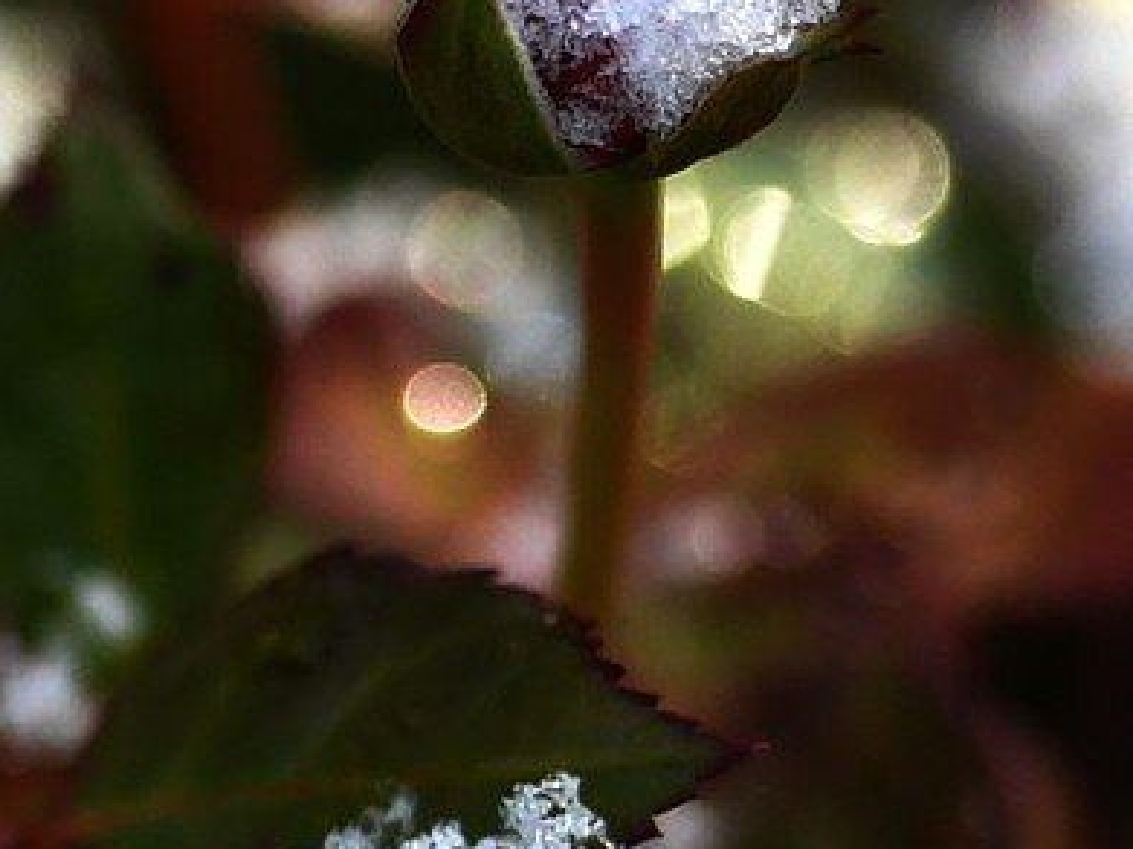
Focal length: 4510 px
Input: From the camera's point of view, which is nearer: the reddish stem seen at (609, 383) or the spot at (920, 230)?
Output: reddish stem seen at (609, 383)
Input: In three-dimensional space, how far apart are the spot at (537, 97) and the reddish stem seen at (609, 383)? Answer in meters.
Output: 0.018
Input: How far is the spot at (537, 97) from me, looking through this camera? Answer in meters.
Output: 0.129
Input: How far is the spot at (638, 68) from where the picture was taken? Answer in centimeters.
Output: 12.9
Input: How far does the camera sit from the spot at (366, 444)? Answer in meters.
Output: 0.193
